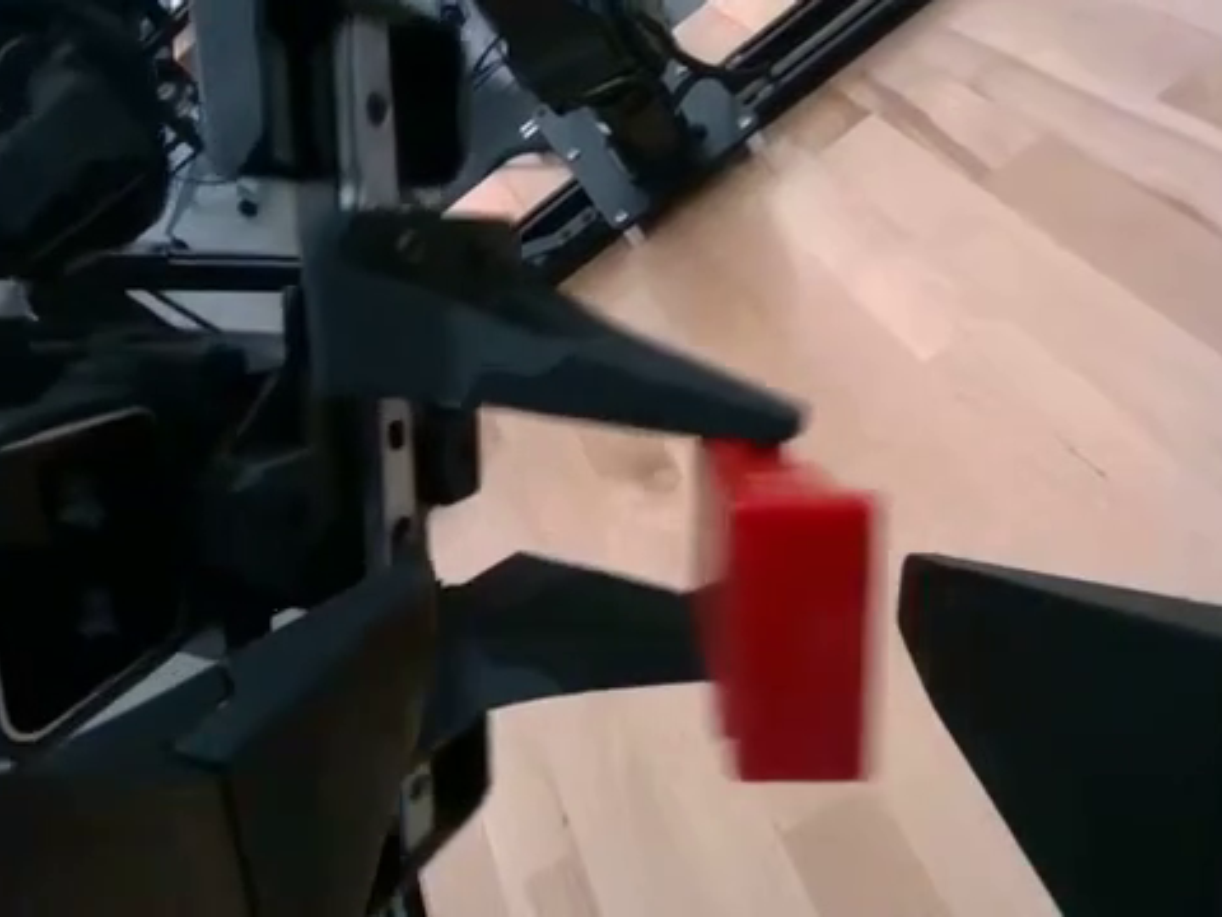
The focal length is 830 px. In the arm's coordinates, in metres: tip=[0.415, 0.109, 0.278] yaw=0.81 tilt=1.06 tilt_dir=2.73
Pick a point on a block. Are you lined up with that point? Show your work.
Block: at (795, 640)
Going straight down, the gripper lands at: (1019, 875)
Offset right in the picture ≈ 0.015 m (as if seen from straight overhead; perspective puts the point's pixel left of the landing spot)
Offset up in the picture ≈ -0.010 m (as if seen from straight overhead; perspective puts the point's pixel above the landing spot)
Picture right, in the arm's axes = (cos(yaw), sin(yaw)) = (cos(0.81), sin(0.81)) = (0.689, 0.724)
Picture up, in the arm's axes = (-sin(yaw), cos(yaw)) = (-0.724, 0.689)
Move = offset right · picture right + offset up · picture up = 0.015 · (0.689, 0.724) + (-0.010) · (-0.724, 0.689) = (0.018, 0.004) m
Goal = tip + move = (0.415, 0.109) + (0.018, 0.004) = (0.433, 0.113) m
Length of the move = √(0.018² + 0.004²) = 0.018 m
Lined up (within 0.02 m)? 0.018 < 0.02, so yes
